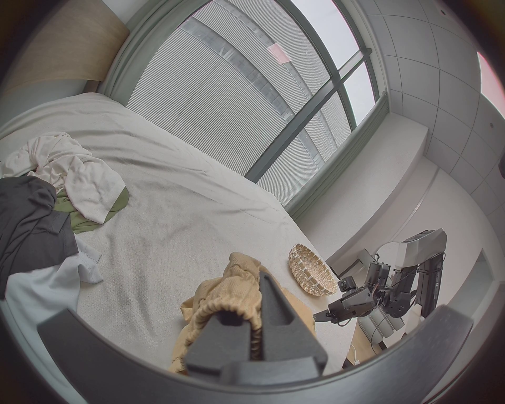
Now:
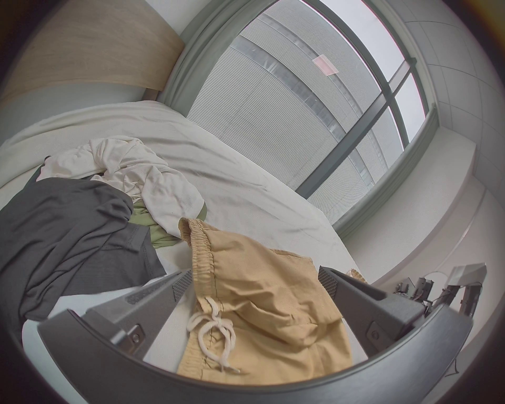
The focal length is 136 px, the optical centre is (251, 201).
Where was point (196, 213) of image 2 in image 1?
[115, 198]
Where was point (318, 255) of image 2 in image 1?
[262, 234]
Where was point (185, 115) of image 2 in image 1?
[125, 104]
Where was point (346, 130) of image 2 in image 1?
[295, 113]
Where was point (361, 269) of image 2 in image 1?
[315, 245]
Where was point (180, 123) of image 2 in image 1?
[118, 113]
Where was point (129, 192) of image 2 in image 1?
[55, 183]
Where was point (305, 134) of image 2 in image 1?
[250, 117]
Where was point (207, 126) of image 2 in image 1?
[148, 114]
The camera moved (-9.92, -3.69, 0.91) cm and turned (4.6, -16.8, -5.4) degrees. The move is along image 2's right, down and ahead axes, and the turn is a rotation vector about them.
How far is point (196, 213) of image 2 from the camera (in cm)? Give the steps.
Match in image 1: (115, 198)
Lens distortion: too large to triangulate
Depth by eye: about 28.3 cm
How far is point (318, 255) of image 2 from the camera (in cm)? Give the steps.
Match in image 1: (262, 234)
Lens distortion: too large to triangulate
Depth by eye: about 55.3 cm
